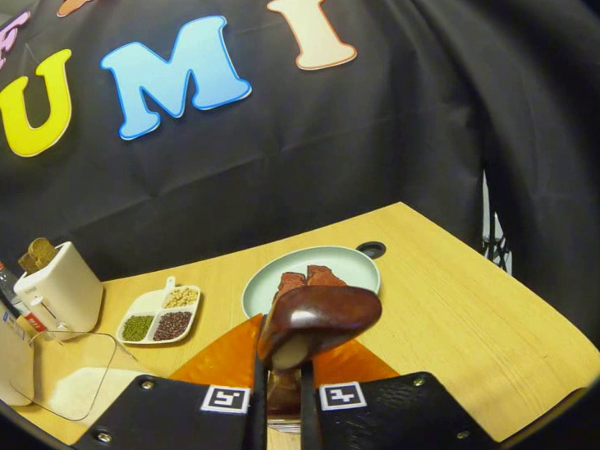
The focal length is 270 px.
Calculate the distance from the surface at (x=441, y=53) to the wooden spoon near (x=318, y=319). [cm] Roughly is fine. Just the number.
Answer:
74
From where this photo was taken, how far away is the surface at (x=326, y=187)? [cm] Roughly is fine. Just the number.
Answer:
63
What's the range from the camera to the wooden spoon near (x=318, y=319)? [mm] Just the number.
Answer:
70
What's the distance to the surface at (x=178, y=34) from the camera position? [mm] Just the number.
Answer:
430
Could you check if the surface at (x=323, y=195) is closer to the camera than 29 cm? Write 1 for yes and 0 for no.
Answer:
0
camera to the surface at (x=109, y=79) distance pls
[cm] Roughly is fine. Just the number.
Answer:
43
